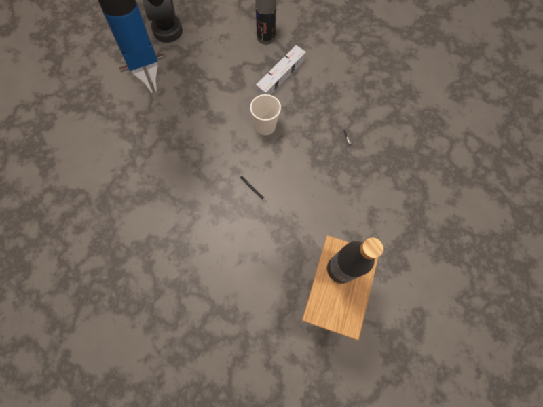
[request] Does the bottle at column 354, row 260 fall at a range of less than 110 centimeters from the camera? Return a boolean.
[reply] true
[request] Next: depth of the box at column 281, row 71 minus depth of the surface at column 323, row 262. Measure in centimeters.
[reply] ~33.4 centimeters
[request] Please report the distance between the lens and the cup at column 265, row 111. Measure in centimeters.
[reply] ~101.3 centimeters
[request] What's nearer the camera in this picture, the surface at column 284, row 81 or the surface at column 332, row 304?
[reply] the surface at column 332, row 304
